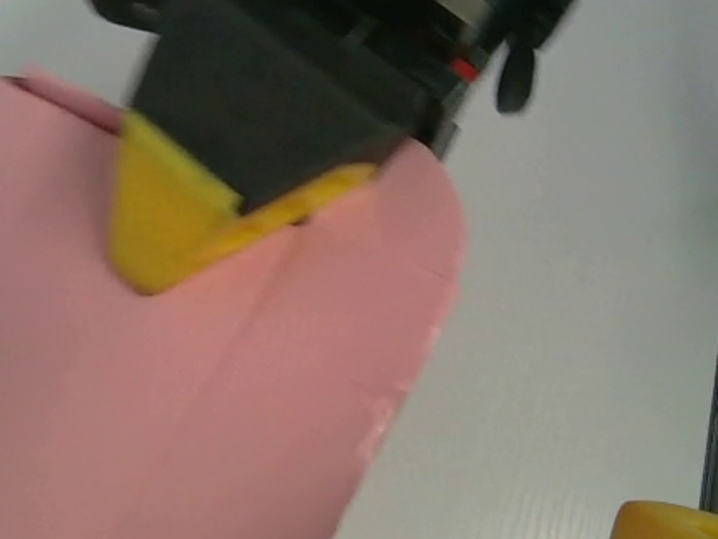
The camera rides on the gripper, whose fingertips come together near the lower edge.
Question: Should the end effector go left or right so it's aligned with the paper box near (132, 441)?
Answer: The answer is left.

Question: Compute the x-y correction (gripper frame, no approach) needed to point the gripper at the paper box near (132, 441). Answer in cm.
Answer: It's 3.6cm to the left and 2.8cm down in the gripper's frame.

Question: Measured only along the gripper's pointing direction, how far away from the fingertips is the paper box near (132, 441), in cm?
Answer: 5.3cm in the pointing direction.

